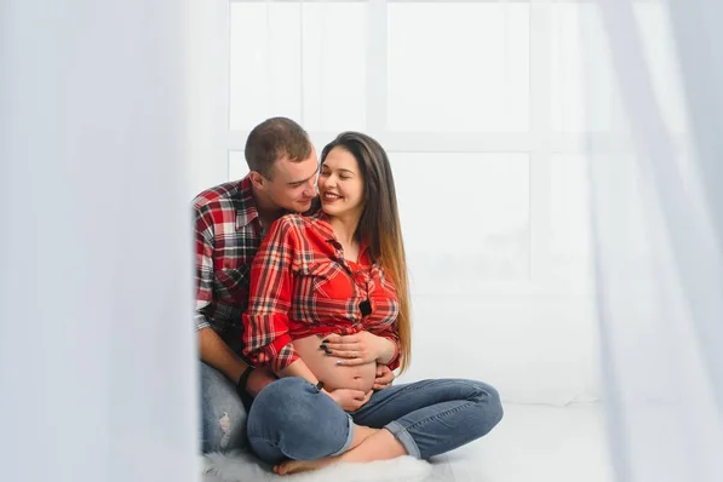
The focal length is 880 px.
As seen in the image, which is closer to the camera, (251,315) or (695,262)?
(695,262)

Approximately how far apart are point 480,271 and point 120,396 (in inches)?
90.9

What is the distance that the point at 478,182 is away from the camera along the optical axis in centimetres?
288

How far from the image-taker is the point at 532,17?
2.82 m

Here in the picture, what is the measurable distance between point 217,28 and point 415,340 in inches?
44.6

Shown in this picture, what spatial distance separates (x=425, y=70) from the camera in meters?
2.88

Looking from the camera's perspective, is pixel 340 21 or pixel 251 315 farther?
pixel 340 21

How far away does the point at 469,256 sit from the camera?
2.85 meters

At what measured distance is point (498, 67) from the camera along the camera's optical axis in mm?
2892

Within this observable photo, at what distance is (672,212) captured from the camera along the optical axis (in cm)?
76

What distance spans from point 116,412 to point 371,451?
109 cm

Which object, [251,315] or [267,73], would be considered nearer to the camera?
[251,315]

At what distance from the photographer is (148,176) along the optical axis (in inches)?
25.3

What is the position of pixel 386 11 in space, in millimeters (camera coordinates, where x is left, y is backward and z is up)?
(-82, -2850, 743)

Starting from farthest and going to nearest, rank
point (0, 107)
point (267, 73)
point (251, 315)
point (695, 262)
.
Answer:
1. point (267, 73)
2. point (251, 315)
3. point (695, 262)
4. point (0, 107)

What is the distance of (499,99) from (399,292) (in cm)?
125

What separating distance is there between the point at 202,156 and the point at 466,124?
2.83 ft

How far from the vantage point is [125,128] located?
64cm

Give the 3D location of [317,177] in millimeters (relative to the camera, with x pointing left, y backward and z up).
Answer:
(92, -1865, 135)

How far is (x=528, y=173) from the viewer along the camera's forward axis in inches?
113

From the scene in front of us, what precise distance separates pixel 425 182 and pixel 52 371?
2307 mm

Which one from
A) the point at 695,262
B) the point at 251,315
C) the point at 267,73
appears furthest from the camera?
the point at 267,73

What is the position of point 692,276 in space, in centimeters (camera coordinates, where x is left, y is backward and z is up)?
(-28, -76, -3)
